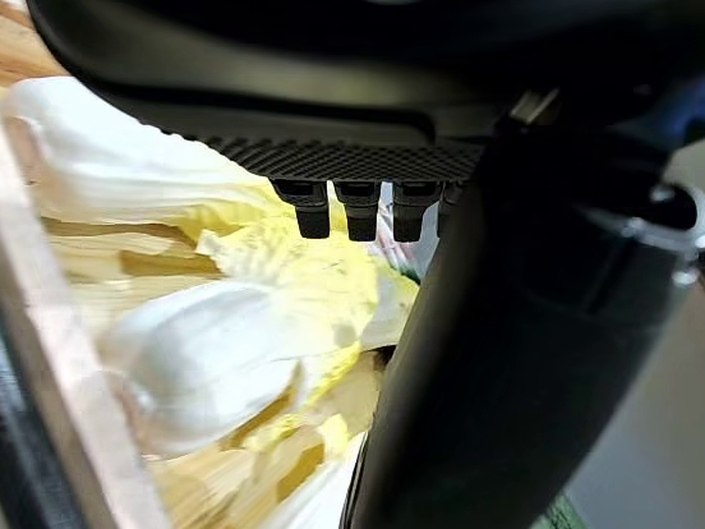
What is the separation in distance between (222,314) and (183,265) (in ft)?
0.273

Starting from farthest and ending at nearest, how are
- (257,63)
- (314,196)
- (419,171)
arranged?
(314,196), (419,171), (257,63)

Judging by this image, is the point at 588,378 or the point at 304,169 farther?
the point at 304,169

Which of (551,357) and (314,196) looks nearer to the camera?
(551,357)

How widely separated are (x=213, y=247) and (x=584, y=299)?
9.16 inches

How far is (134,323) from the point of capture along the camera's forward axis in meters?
0.166

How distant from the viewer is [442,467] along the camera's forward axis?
61 mm

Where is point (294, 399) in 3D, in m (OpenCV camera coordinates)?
(-0.030, 0.072, 0.205)

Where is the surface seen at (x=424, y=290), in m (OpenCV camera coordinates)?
(0.013, 0.005, 0.067)

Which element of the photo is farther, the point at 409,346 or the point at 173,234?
the point at 173,234

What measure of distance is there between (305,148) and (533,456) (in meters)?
0.064

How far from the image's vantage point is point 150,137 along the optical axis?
0.227 meters

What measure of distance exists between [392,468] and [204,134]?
0.065m

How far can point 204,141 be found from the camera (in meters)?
0.071

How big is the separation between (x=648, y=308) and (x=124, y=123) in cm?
24.6

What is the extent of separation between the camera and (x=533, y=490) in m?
0.061

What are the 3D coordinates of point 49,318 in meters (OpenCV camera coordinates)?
(-0.103, 0.019, 0.142)

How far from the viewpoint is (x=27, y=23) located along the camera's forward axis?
220 mm

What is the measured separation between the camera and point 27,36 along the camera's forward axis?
0.224 meters

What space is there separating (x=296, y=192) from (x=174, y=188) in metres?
0.134

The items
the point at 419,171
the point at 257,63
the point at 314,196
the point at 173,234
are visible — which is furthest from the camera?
the point at 173,234

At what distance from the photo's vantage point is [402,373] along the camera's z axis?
0.065 metres

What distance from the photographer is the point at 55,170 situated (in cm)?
18.7
